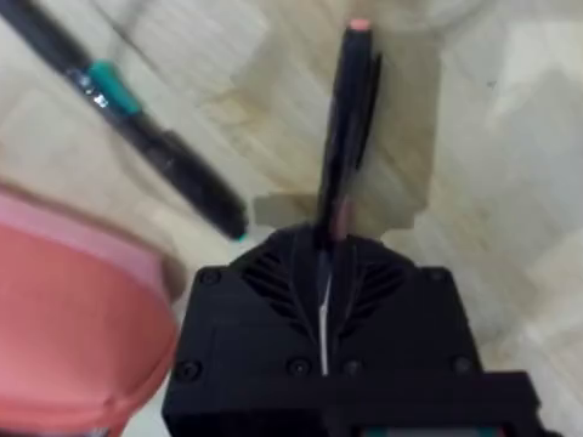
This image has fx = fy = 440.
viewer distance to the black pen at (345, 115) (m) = 0.17
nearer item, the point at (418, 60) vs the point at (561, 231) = point at (418, 60)
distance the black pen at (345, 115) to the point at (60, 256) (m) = 0.13
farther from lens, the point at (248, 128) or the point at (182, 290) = point at (182, 290)
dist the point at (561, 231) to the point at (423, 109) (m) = 0.09
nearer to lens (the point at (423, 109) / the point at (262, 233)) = point at (423, 109)
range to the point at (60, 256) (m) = 0.19
